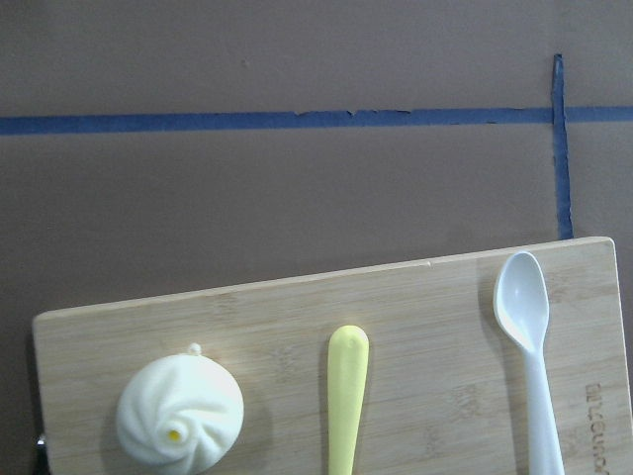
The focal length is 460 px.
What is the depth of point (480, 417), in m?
0.264
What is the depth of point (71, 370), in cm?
23.1
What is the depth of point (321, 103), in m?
0.268
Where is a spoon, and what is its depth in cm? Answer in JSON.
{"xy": [348, 350], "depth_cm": 24.4}
